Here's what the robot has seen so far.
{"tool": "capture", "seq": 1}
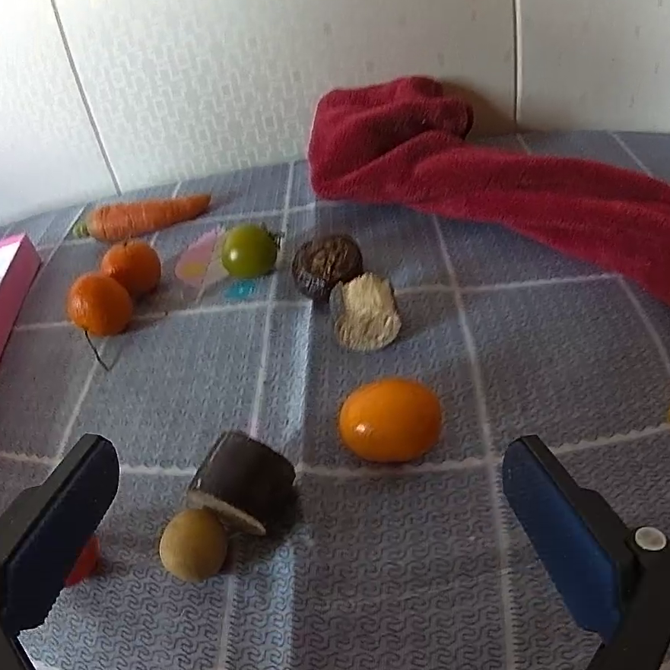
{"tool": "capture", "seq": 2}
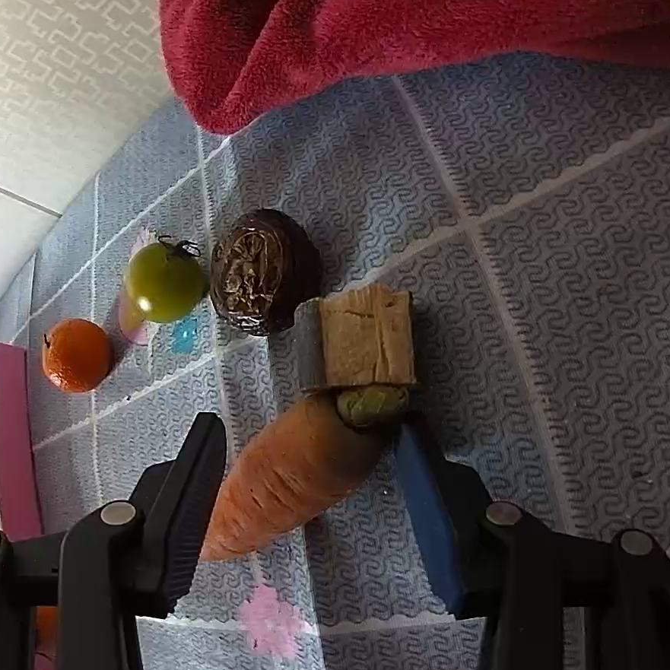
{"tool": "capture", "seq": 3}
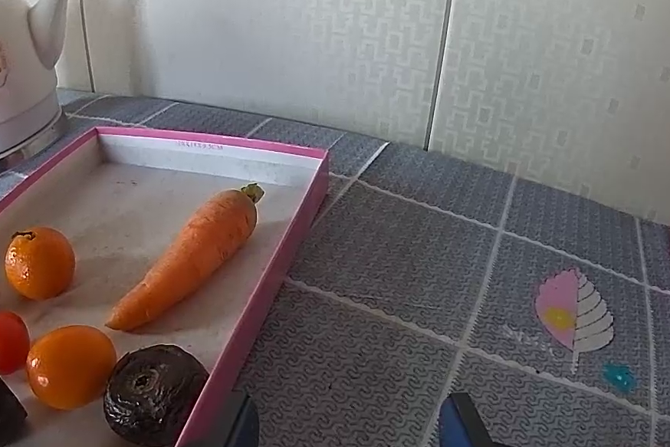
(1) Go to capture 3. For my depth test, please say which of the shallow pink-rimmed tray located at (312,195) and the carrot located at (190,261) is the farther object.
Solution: the shallow pink-rimmed tray
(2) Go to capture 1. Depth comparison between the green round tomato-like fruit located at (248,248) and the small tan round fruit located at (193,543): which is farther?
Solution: the green round tomato-like fruit
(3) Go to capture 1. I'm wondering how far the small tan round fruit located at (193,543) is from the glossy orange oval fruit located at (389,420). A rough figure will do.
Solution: 8 centimeters
